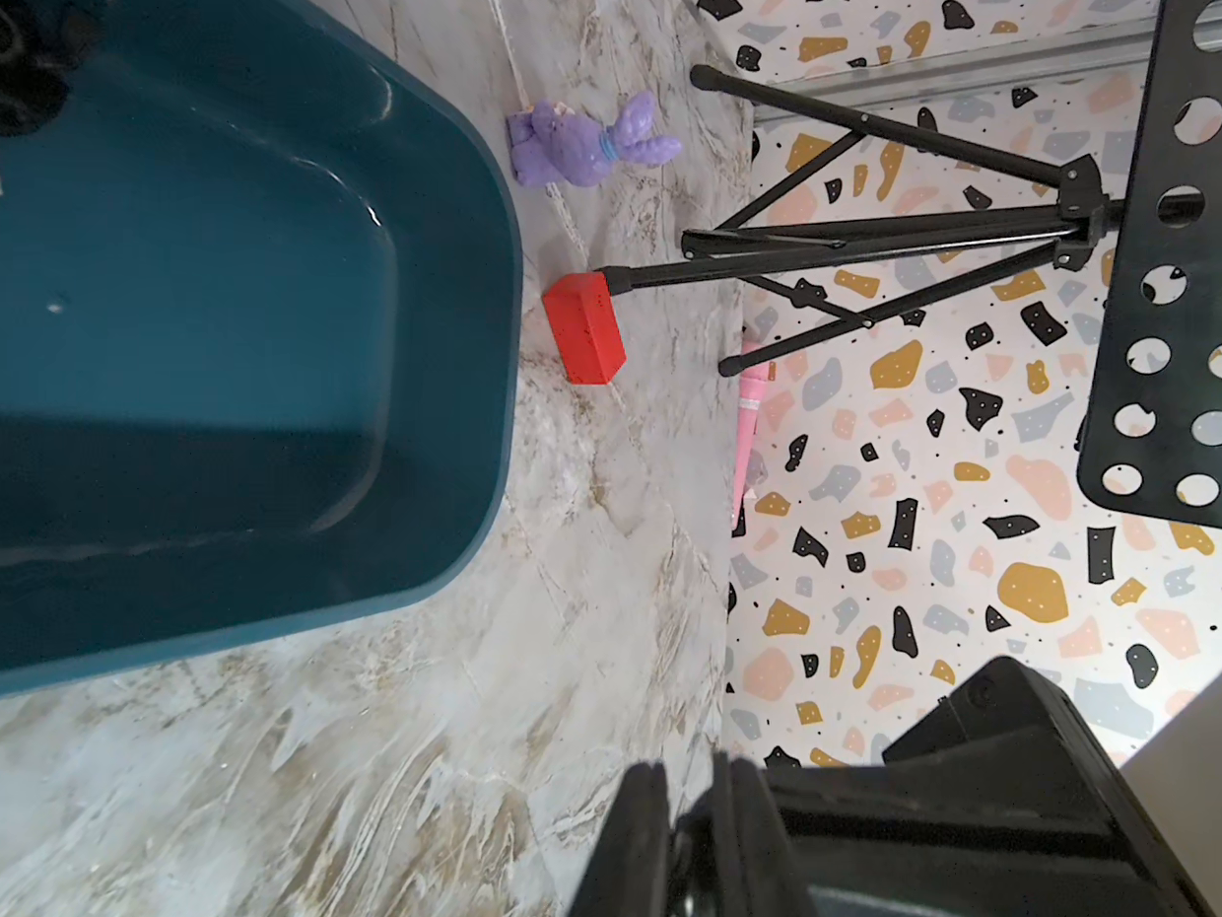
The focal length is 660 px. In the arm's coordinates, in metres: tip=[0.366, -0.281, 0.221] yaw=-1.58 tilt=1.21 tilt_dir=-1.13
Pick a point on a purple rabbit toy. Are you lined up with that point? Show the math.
Purple rabbit toy: at (565, 145)
Spot straight below the gripper: (124, 650)
Gap right in the image ≈ 0.204 m
Gap up in the image ≈ 0.167 m
Image right, in the arm's axes = (cos(yaw), sin(yaw)) = (cos(-1.58), sin(-1.58)) = (-0.009, -1.000)
Image up, in the arm's axes = (-sin(yaw), cos(yaw)) = (1.000, -0.009)
Move = gap right × image right + gap up × image up = 0.204 × (-0.009, -1.000) + 0.167 × (1.000, -0.009) = (0.165, -0.206) m
Target = tip + move = (0.366, -0.281) + (0.165, -0.206) = (0.531, -0.487) m
Distance to move = √(0.165² + (-0.206)²) = 0.264 m
Lined up (within 0.02 m)? 0.264 ≥ 0.02, so no
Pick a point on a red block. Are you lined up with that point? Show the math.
Red block: at (578, 306)
Spot straight below the gripper: (124, 650)
Gap right in the image ≈ 0.240 m
Gap up in the image ≈ 0.096 m
Image right, in the arm's axes = (cos(yaw), sin(yaw)) = (cos(-1.58), sin(-1.58)) = (-0.009, -1.000)
Image up, in the arm's axes = (-sin(yaw), cos(yaw)) = (1.000, -0.009)
Move = gap right × image right + gap up × image up = 0.240 × (-0.009, -1.000) + 0.096 × (1.000, -0.009) = (0.094, -0.241) m
Target = tip + move = (0.366, -0.281) + (0.094, -0.241) = (0.460, -0.522) m
Distance to move = √(0.094² + (-0.241)²) = 0.259 m
Lined up (within 0.02 m)? 0.259 ≥ 0.02, so no
